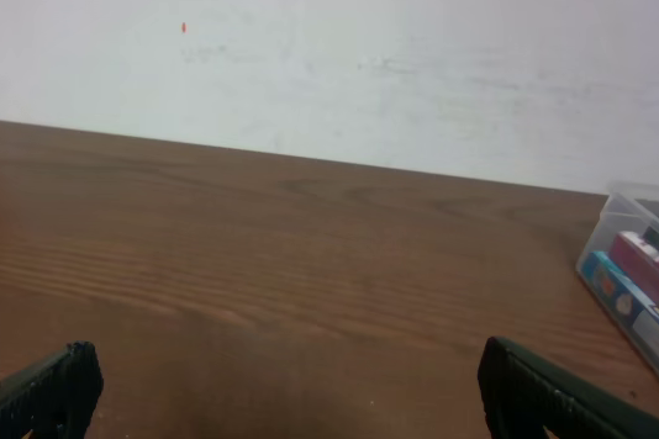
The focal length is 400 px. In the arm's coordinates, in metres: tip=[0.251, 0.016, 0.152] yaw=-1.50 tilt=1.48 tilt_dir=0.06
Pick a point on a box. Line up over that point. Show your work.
Box: at (625, 264)
Spot straight below the gripper: below the picture
Gap right in the picture ≈ 0.336 m
Gap up in the picture ≈ 0.231 m
Picture right, in the arm's axes = (cos(yaw), sin(yaw)) = (cos(-1.50), sin(-1.50)) = (0.071, -0.997)
Picture up, in the arm's axes = (-sin(yaw), cos(yaw)) = (0.997, 0.071)
Move = gap right × picture right + gap up × picture up = 0.336 × (0.071, -0.997) + 0.231 × (0.997, 0.071) = (0.254, -0.319) m
Goal = tip + move = (0.251, 0.016) + (0.254, -0.319) = (0.505, -0.303) m
Distance to move = √(0.254² + (-0.319)²) = 0.408 m
Lined up before the move (within 0.02 m)? 0.408 ≥ 0.02, so no
